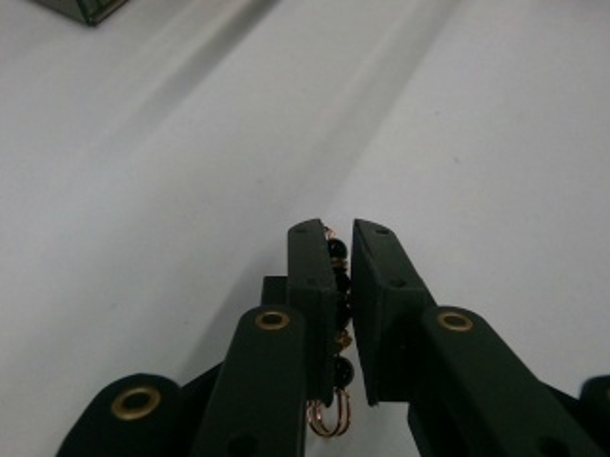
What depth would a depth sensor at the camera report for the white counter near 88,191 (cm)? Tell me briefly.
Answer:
13.7 cm from the camera.
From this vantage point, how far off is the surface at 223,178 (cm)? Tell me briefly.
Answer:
Approximately 14.2 cm.
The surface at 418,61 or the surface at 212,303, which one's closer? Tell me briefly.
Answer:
It looks like the surface at 212,303 is nearer.
